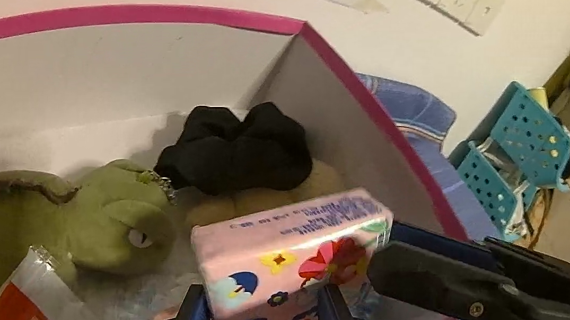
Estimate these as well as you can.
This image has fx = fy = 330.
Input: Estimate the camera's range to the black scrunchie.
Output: That's 19.5cm.
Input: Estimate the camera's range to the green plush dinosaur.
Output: That's 14.3cm.
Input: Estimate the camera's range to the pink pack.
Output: That's 10.3cm.
